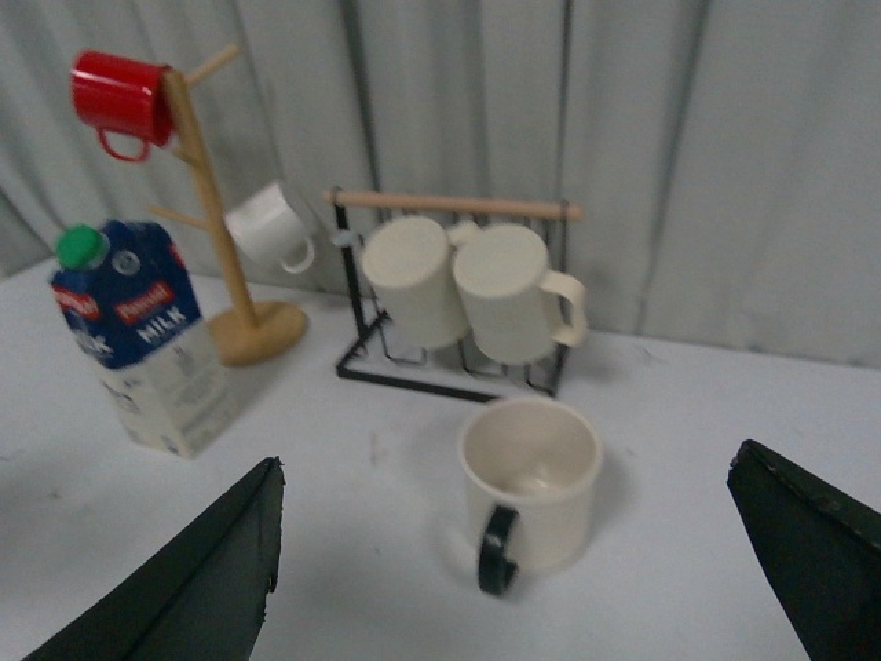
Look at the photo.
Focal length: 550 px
Measured against the claw, the cup at (530,453) lies right.
The along-axis distance from the fingertips to the cup at (530,453) works out to 25.2 centimetres.
